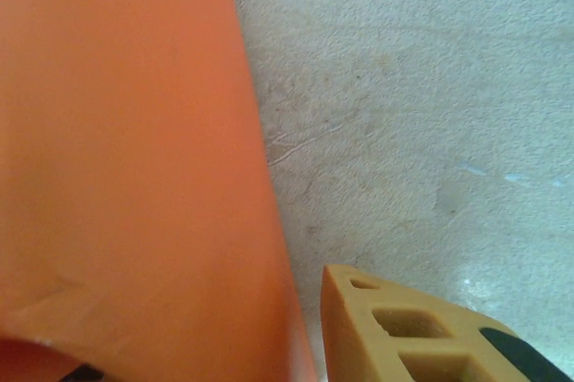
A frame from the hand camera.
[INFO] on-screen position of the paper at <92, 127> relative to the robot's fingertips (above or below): above
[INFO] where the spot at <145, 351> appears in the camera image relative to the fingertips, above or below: below
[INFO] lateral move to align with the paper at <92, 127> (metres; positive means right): -0.04
